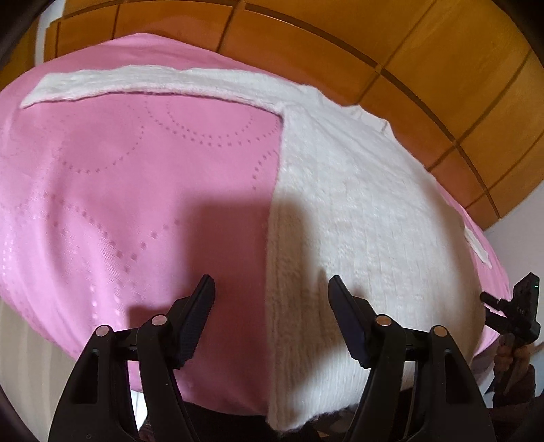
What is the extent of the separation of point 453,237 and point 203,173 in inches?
16.97

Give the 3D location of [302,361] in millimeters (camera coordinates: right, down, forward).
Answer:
(18, 79, 108)

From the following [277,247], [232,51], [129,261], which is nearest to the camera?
[129,261]

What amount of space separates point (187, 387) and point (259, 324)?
0.186ft

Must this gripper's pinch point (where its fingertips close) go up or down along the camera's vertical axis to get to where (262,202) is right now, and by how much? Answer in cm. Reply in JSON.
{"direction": "up", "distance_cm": 5.5}

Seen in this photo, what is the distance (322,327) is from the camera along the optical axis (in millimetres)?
123

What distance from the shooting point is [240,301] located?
119mm

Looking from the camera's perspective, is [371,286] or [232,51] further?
[232,51]

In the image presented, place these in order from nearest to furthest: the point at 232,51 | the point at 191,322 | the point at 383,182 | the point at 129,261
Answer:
the point at 191,322, the point at 129,261, the point at 383,182, the point at 232,51

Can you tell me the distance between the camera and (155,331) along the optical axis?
0.212ft

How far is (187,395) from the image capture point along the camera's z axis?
0.257 ft

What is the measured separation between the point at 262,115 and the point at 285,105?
3.8 cm

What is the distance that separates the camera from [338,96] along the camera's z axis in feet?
1.56

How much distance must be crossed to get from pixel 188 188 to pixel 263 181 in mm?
63

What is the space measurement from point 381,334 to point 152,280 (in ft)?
0.38

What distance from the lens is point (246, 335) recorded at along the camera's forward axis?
0.11 meters

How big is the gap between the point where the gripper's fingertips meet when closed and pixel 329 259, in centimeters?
4.9

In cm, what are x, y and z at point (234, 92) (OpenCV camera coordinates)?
(-4.6, -16.7, 21.7)

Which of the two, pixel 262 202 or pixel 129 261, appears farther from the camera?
pixel 262 202

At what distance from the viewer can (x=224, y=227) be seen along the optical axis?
0.459ft

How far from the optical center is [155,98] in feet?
0.59

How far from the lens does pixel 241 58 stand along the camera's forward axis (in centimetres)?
40.9

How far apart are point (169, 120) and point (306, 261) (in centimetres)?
18.3

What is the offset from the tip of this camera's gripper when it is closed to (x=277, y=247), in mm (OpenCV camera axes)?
(4, -23, 11)

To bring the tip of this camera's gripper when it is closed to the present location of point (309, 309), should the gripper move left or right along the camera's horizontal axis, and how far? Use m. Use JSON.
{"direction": "right", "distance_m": 0.024}

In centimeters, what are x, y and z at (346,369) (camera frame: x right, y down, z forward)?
(5.0, 9.5, 11.4)
